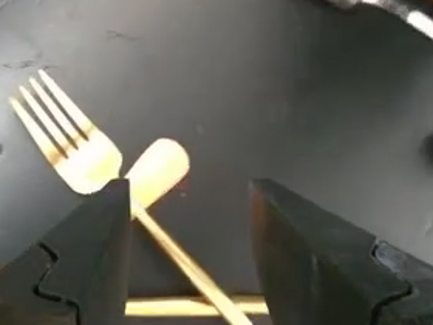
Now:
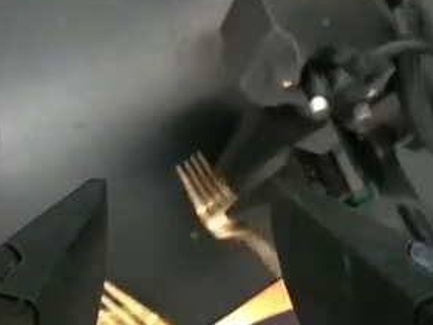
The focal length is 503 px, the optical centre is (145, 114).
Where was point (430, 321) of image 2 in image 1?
on the gripper
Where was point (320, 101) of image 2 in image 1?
out of view
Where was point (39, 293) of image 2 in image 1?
on the gripper
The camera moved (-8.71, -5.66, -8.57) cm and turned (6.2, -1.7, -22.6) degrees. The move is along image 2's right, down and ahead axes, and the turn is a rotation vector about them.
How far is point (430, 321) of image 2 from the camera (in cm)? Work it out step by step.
Same point in image 1: it moves with the camera, so can't triangulate
Depth by eye ≈ 5.6 cm
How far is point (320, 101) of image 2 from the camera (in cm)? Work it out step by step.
Same point in image 1: out of view, so can't triangulate
Depth by eye ≈ 18.4 cm
